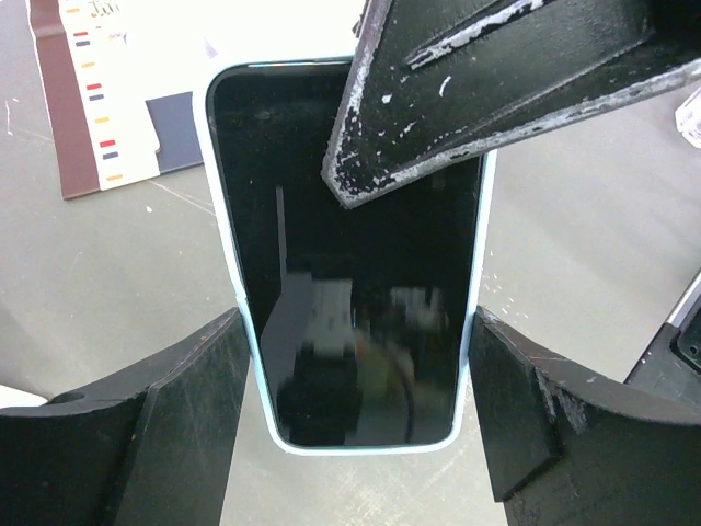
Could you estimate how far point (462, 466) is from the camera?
33.0 cm
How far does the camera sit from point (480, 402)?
13.0 cm
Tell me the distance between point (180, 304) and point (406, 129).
30.7 cm
